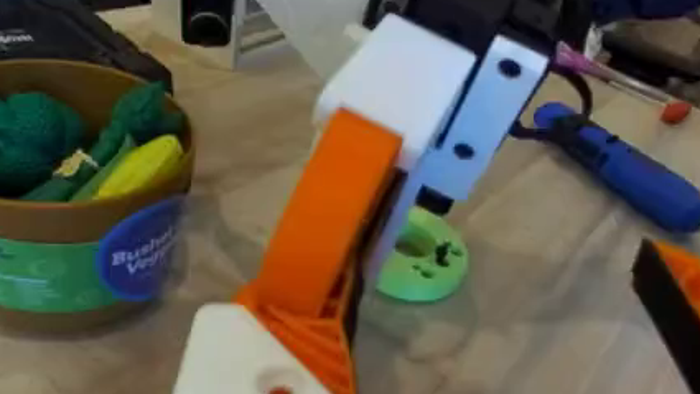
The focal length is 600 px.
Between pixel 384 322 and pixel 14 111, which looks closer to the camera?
pixel 14 111

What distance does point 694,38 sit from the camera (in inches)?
58.79

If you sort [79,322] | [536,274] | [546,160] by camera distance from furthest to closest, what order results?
[546,160], [536,274], [79,322]

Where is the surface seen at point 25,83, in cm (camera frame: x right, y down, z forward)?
(-18.5, -6.4, 35.0)

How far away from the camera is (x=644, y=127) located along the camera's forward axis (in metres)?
0.759

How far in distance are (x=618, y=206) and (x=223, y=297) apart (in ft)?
1.313

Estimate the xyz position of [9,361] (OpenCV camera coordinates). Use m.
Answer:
(-0.172, 0.083, 0.301)

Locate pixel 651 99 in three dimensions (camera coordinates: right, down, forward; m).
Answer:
(0.419, -0.134, 0.840)

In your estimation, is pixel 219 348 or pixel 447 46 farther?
pixel 447 46

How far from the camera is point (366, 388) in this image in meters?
0.336

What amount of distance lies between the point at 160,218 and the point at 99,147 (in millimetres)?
49

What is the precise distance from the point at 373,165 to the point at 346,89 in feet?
0.104

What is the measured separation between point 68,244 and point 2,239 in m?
0.026

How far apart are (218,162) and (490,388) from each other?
0.888 feet

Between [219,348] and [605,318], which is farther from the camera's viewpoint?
[605,318]

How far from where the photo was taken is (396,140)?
14.4 centimetres

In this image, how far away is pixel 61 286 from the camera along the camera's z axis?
0.288m

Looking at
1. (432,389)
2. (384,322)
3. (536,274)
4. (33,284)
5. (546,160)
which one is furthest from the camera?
(546,160)

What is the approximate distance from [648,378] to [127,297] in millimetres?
336

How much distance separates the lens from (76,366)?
30.6 cm

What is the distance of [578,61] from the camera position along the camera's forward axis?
0.880 metres

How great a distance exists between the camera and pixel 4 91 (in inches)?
13.49

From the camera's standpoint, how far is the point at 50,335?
1.042ft
